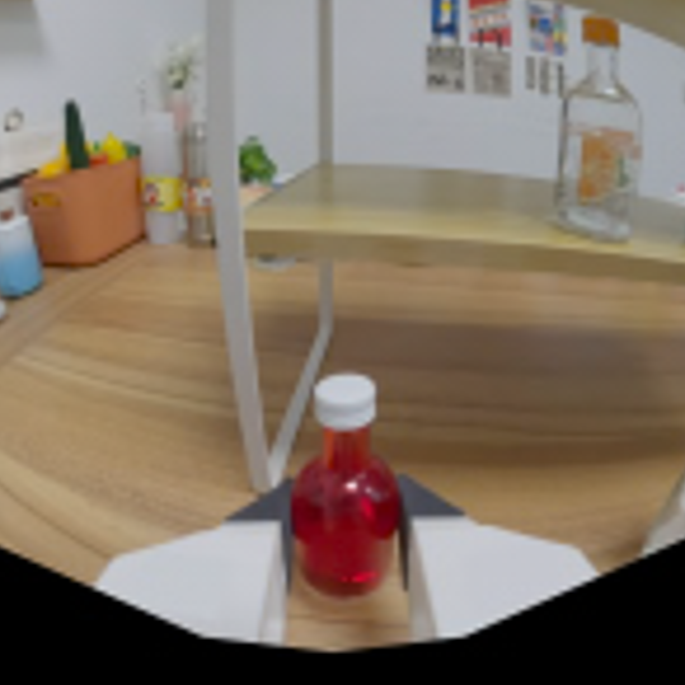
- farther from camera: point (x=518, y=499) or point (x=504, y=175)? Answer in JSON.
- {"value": "point (x=504, y=175)"}
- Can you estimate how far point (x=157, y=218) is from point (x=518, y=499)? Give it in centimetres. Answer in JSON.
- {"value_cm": 62.5}
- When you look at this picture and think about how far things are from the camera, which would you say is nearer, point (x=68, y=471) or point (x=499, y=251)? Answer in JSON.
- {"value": "point (x=499, y=251)"}
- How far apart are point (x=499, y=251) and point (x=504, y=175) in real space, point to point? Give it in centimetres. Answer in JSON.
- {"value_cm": 19.2}
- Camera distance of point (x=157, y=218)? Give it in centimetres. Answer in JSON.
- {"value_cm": 59.4}
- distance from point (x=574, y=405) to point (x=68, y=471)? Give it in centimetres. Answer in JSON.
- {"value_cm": 37.6}
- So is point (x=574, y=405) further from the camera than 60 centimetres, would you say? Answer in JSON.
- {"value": false}
